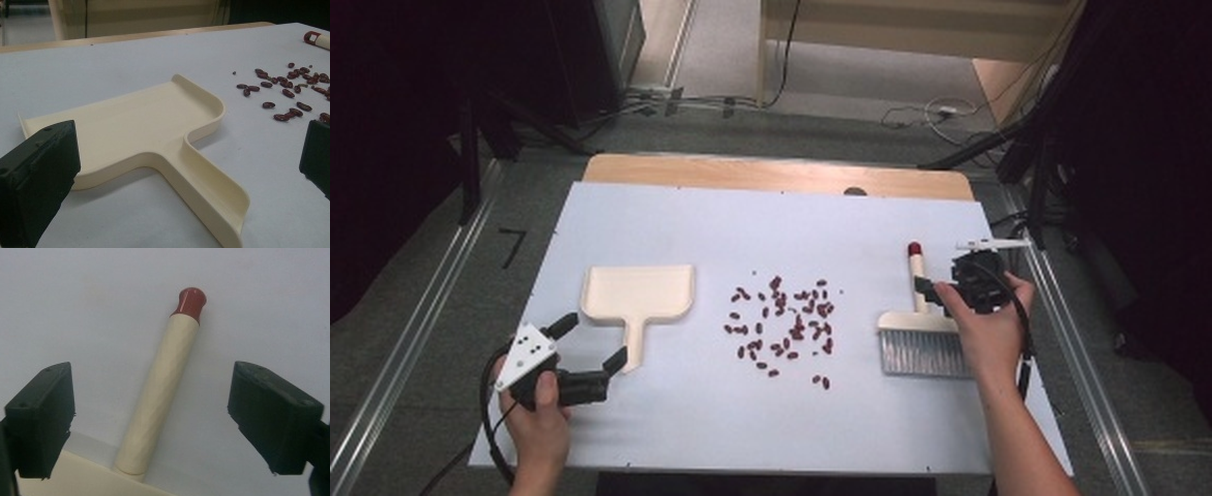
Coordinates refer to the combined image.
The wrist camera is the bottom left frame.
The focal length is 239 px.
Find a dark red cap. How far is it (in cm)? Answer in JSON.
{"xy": [189, 302], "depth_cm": 17.9}
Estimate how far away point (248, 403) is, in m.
0.09
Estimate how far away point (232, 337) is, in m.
0.19
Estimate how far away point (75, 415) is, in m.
0.17
